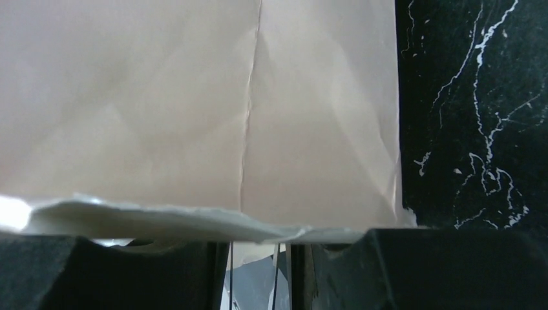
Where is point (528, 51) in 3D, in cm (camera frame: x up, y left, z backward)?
(4.2, -10.0, -10.9)

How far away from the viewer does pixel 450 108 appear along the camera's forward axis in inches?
5.53

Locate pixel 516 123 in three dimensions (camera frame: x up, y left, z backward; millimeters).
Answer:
(15, -103, -118)

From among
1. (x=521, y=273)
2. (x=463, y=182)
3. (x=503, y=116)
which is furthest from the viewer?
(x=463, y=182)

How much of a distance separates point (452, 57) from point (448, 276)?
138 mm

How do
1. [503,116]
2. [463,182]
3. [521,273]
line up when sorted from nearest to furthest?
[521,273] → [503,116] → [463,182]

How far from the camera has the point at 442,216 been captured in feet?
0.517

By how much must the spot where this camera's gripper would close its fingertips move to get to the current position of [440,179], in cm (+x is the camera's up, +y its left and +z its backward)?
(0.5, -10.0, -0.4)

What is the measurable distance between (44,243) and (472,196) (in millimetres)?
167

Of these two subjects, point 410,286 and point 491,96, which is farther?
point 491,96

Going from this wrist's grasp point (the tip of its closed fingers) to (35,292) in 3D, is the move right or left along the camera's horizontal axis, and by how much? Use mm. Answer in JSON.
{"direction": "left", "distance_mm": 18}

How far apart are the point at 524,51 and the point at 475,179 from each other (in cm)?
5.9

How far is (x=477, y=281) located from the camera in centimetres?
3.1

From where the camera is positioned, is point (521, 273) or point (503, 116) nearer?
point (521, 273)

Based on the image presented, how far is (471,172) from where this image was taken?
0.138m

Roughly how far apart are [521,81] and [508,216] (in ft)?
0.197

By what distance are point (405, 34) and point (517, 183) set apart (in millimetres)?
93

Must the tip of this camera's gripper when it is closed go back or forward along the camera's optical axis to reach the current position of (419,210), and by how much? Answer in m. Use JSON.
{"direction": "forward", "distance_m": 0.021}

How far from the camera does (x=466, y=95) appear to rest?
0.133 meters

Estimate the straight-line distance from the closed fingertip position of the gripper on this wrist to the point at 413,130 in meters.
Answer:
0.096

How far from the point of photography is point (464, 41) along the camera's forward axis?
0.420 feet

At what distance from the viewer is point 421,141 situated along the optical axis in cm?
15.9

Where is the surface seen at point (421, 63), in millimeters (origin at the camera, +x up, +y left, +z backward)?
(51, -79, -149)

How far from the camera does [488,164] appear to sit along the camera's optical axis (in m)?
0.131

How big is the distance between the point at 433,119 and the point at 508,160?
4.0 cm

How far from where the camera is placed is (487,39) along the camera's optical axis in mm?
120
